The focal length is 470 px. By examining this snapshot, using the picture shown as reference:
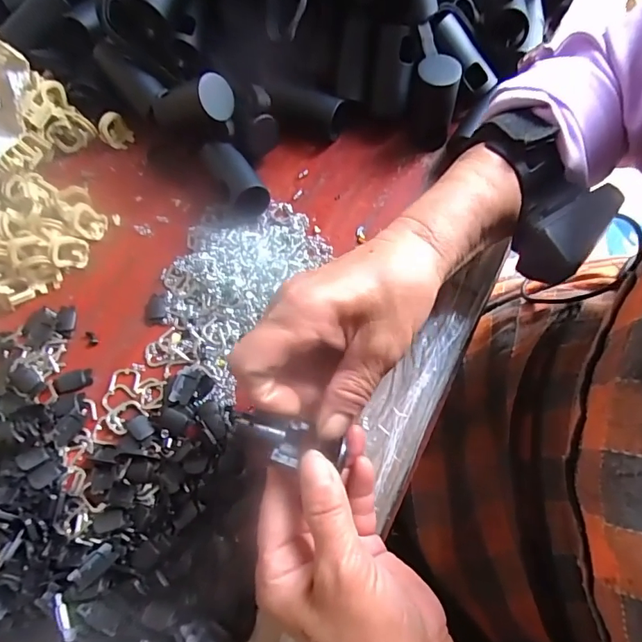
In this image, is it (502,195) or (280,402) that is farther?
(502,195)

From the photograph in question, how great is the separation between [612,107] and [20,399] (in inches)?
15.49

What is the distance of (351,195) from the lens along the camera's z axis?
37.2 centimetres

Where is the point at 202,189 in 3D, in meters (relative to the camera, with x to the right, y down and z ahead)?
(-0.091, -0.101, 0.371)

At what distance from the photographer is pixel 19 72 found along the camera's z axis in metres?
0.333

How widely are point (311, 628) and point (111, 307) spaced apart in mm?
257

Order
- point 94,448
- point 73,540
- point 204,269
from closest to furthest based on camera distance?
point 73,540 → point 94,448 → point 204,269

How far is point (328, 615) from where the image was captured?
6.90 inches

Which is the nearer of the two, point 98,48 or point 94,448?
point 94,448

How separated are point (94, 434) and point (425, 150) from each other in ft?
1.059

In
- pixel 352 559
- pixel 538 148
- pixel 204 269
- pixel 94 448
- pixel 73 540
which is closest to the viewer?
pixel 352 559

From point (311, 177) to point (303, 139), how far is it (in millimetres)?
40

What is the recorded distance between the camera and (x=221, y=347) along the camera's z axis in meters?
0.316

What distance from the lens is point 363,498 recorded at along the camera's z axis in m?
0.226

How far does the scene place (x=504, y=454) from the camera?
276 mm

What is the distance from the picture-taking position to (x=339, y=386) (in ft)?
0.700

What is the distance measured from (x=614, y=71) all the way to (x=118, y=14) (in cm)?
34.6

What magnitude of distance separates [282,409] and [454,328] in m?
0.137

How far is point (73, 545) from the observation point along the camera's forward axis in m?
0.259

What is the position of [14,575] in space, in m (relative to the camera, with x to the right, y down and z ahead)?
(-0.165, 0.138, 0.252)

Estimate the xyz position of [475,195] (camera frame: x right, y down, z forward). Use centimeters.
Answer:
(7.7, -6.2, 23.2)

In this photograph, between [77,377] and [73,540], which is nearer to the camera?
[73,540]

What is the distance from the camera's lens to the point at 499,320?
0.361 m
